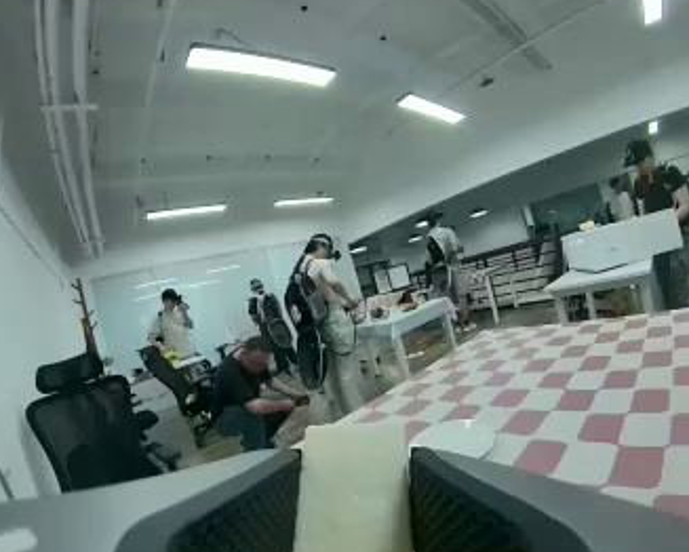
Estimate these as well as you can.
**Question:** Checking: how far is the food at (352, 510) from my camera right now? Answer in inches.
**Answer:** 3.4 in.

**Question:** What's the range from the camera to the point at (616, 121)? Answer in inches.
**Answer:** 120.8 in.

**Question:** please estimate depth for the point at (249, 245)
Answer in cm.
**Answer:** 563.3 cm.

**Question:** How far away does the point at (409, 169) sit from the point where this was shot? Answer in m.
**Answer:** 5.372 m.

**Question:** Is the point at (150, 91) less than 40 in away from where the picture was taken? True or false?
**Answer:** False.

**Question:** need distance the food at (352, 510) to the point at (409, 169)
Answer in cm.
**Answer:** 574.0 cm.

